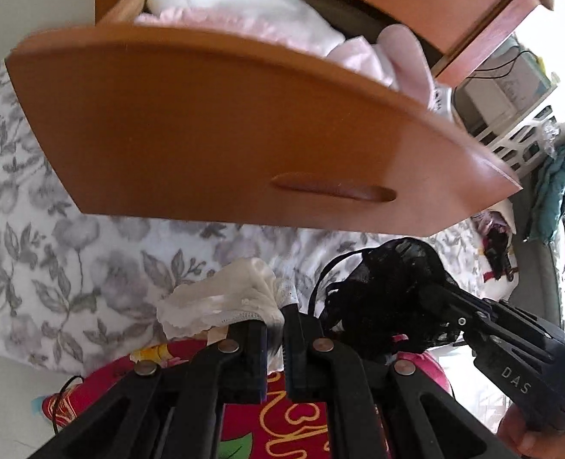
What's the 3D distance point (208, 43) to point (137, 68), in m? Roughly 0.03 m in a straight line.
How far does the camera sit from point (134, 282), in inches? About 10 in from the camera.
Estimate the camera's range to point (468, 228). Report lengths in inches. It's about 23 in away.
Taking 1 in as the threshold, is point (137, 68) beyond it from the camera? yes
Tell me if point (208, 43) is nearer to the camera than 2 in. no
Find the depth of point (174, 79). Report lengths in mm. Close to 77 mm.
